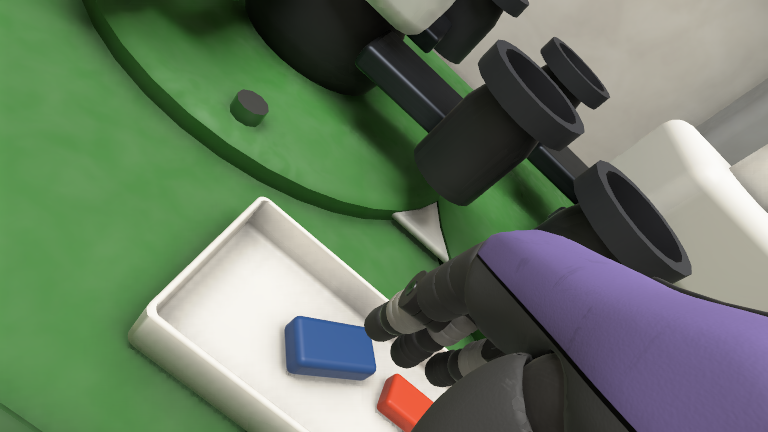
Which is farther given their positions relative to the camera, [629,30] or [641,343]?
[629,30]

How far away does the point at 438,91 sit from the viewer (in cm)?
67.5

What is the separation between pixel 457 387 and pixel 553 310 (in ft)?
0.071

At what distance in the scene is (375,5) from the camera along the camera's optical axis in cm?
62.1

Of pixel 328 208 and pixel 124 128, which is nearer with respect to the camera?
pixel 124 128

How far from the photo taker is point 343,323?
0.484 m

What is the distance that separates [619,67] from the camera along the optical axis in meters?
3.292

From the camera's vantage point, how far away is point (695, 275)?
0.675m

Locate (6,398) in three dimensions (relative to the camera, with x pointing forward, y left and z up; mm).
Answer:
(311, 241, -117)

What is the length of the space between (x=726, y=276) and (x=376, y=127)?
53.5 centimetres

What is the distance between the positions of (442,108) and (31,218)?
1.528 ft

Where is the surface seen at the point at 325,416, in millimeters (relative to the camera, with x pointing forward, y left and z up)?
(440, 53, -181)

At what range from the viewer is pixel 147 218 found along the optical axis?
1.478 feet

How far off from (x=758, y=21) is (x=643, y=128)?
34.02 inches

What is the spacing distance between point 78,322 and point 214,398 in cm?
11.6

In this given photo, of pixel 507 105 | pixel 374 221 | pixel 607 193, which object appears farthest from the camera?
pixel 374 221

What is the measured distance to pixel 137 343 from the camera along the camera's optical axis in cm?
36.9

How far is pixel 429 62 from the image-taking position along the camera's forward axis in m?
1.196

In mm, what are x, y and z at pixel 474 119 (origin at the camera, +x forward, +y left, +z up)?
(575, -107, 114)

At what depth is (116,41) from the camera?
533mm

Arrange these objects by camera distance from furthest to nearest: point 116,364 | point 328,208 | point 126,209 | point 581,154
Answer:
point 581,154, point 328,208, point 126,209, point 116,364

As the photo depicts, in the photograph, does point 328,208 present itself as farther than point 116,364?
Yes

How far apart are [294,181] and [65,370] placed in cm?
30.1
